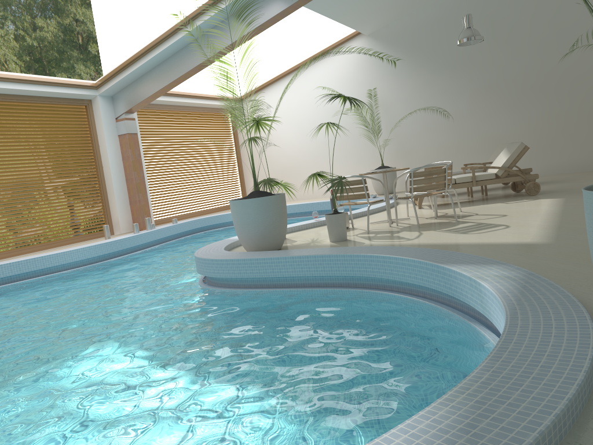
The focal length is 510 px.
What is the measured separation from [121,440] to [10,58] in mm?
20211

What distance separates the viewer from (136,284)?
647cm

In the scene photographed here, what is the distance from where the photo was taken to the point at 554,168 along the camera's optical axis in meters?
11.9

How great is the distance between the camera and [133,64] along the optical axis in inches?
412

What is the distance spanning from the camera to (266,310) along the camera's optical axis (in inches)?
172

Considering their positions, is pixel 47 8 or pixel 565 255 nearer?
pixel 565 255

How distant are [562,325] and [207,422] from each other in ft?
5.52

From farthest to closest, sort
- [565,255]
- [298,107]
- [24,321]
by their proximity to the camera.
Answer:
1. [298,107]
2. [24,321]
3. [565,255]

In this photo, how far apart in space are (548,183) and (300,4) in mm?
5709

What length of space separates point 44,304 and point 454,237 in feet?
15.3

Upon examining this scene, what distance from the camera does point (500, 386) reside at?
1726mm

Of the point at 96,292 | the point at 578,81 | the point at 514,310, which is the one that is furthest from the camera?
the point at 578,81

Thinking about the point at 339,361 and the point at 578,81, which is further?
the point at 578,81

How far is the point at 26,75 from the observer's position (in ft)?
31.8

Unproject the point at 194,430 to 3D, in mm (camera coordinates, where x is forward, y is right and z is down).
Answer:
(2422, -482, 979)

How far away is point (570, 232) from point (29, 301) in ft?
19.8

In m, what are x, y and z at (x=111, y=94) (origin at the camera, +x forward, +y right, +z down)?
(11.34, -4.08, -2.82)

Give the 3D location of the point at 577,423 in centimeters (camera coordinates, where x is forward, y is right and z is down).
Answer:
(159, 87, 62)

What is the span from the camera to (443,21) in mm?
12535

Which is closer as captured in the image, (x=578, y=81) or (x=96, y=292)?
(x=96, y=292)

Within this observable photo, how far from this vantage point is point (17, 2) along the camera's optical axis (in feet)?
62.9

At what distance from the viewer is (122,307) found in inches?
206

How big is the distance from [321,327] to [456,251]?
1.53 m
